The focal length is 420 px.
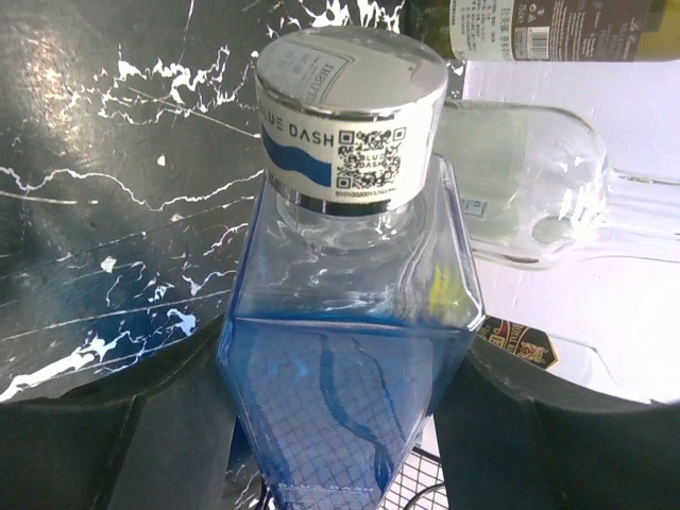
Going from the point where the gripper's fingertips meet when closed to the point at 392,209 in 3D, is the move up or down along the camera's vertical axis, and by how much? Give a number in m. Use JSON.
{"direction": "up", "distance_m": 0.030}

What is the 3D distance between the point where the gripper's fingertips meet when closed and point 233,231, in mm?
101

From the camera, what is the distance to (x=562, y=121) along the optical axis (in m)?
0.223

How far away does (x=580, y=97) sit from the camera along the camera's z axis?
444 millimetres

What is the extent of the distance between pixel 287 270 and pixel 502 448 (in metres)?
0.055

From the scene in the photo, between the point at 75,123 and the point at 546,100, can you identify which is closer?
the point at 75,123

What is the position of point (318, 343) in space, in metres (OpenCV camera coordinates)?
(-0.005, 0.018, 0.089)

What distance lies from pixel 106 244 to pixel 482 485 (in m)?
0.157

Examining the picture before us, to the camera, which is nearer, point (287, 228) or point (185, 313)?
point (287, 228)

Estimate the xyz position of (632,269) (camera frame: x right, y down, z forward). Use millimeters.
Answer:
(337, 12, 475)

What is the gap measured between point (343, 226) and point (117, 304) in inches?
5.24

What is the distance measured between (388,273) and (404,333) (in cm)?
1.4

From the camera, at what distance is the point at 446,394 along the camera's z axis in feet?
0.365

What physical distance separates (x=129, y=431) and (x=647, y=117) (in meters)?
0.527

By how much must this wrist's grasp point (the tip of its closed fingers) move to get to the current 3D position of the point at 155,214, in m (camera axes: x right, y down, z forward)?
(-0.080, -0.040, 0.033)

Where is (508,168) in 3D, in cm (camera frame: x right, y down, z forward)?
(9.0, -4.9, 22.3)

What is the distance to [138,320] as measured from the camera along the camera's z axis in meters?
0.187

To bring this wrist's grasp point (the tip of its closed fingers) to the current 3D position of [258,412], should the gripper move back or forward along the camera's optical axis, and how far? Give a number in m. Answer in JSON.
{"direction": "back", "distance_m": 0.042}

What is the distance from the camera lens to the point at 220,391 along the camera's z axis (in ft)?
0.353

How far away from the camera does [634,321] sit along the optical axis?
49.4 centimetres

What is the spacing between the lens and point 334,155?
0.072 m

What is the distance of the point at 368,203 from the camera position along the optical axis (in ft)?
0.267

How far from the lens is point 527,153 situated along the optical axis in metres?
0.222

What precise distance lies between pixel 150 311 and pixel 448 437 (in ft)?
0.473

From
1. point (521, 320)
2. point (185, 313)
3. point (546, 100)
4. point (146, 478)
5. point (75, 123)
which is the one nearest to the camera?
point (146, 478)

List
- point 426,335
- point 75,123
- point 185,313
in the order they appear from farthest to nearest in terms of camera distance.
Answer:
point 185,313 > point 75,123 > point 426,335

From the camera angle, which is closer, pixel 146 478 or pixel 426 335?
pixel 146 478
